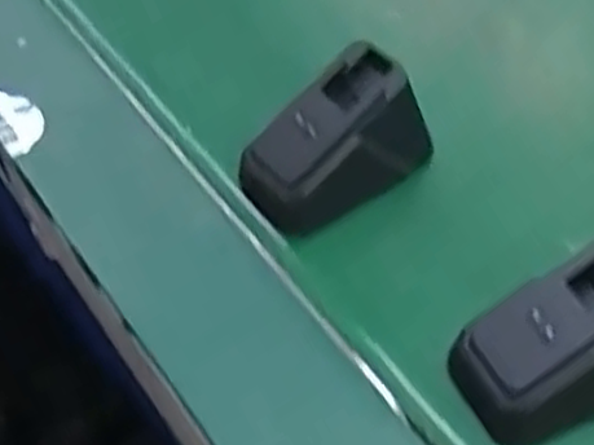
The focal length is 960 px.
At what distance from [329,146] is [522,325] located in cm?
9.7

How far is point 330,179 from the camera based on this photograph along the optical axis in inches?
13.32

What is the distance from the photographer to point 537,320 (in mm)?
281

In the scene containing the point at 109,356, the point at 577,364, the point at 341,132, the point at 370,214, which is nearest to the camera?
the point at 577,364

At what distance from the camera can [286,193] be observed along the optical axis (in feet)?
1.113

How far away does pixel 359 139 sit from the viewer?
0.338 metres

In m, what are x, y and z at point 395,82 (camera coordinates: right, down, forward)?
(0.035, -0.050, 0.343)

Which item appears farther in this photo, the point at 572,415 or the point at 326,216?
the point at 326,216

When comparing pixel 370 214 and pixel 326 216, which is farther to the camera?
pixel 370 214

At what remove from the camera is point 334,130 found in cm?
34.1

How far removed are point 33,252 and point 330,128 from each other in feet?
1.453

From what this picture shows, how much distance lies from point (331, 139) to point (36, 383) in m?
0.431

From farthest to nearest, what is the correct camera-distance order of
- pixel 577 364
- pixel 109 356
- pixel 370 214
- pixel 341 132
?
pixel 370 214 > pixel 109 356 > pixel 341 132 > pixel 577 364

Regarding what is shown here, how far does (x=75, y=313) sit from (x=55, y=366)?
0.041 meters

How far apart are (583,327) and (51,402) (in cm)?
48.9

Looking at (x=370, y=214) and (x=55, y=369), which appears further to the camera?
(x=370, y=214)

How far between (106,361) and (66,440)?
61mm

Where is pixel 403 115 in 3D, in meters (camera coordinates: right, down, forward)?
(0.038, -0.038, 0.343)

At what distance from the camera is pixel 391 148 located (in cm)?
34.6

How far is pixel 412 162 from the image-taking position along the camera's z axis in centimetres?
35.2

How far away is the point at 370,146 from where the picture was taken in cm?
34.0

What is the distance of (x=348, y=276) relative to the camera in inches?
47.85

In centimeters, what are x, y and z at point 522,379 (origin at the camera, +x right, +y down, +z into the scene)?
(6.6, 4.6, 27.8)
